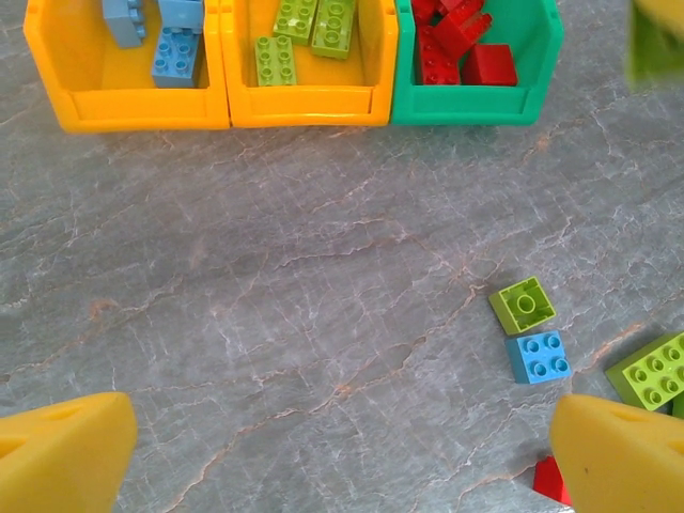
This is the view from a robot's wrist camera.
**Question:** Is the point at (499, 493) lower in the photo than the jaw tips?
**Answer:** Yes.

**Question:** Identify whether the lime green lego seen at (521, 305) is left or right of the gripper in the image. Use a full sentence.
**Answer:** Aligning the TCP with the lime green lego seen at (521, 305) requires a shift to the right.

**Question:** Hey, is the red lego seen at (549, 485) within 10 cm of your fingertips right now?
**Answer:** No.

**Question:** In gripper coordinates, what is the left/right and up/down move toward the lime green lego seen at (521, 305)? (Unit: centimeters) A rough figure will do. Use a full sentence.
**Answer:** The sideways and vertical offset from the gripper's axis to the lime green lego seen at (521, 305) is 13 cm right and 9 cm down.

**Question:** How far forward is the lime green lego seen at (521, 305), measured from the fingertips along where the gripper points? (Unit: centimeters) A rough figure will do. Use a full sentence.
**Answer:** In the gripper's forward direction, the gap from the tips to the lime green lego seen at (521, 305) measures 20 cm.

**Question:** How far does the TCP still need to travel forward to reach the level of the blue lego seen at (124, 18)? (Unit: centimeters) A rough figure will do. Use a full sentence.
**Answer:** Along the gripper's pointing direction, the blue lego seen at (124, 18) lies ahead of the fingertips by 31 cm.

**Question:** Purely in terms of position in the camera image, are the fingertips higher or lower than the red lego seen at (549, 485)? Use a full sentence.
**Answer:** In the camera image, the fingertips appear higher than the red lego seen at (549, 485).

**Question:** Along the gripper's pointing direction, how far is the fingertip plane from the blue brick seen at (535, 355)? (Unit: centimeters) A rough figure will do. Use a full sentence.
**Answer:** Measured along the approach axis, the fingertips are short of the blue brick seen at (535, 355) by 17 cm.

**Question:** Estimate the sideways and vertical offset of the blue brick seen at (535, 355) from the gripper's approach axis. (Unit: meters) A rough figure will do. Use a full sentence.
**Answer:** To line the gripper up with the blue brick seen at (535, 355) in its own frame, it should move 0.14 m right and 0.12 m down.

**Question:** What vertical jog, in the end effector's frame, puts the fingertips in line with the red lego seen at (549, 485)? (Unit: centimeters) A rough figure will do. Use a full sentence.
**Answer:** For the arm to point straight at the red lego seen at (549, 485), its up/down shift in the gripper's frame is 18 cm down.

